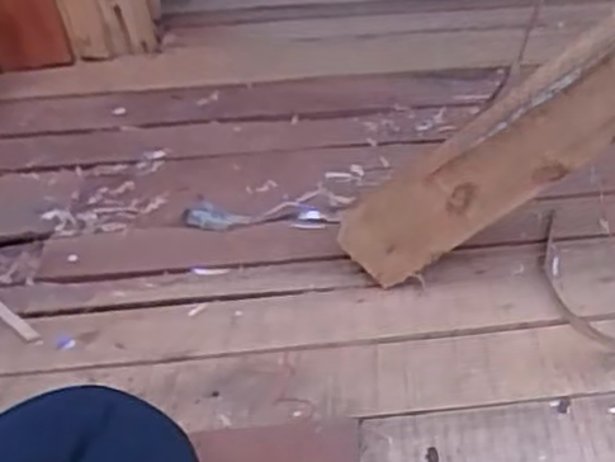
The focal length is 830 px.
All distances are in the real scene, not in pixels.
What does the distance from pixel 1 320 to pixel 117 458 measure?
544 millimetres

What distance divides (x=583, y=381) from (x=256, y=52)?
101.7 cm

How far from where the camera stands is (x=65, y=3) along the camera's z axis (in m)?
1.608

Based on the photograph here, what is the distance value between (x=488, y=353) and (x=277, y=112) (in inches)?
25.79

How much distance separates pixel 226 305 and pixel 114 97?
611 millimetres

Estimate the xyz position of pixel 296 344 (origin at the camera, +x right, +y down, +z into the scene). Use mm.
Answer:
(-8, 119, 869)

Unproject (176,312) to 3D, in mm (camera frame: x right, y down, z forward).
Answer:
(-136, 93, 954)

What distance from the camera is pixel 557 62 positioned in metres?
0.768

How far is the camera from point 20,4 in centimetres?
156.6

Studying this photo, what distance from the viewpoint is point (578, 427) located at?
0.701m

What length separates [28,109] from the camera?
4.840 feet

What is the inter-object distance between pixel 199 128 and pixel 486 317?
64.9 cm

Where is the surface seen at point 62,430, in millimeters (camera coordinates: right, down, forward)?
(-133, 114, 494)

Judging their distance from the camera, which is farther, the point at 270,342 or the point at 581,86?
the point at 270,342

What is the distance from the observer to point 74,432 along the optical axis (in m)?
0.491

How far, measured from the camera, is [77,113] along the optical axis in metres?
1.410

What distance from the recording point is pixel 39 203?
1.209 metres

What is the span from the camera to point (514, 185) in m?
0.811

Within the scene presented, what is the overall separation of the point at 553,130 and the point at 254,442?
40.2 cm
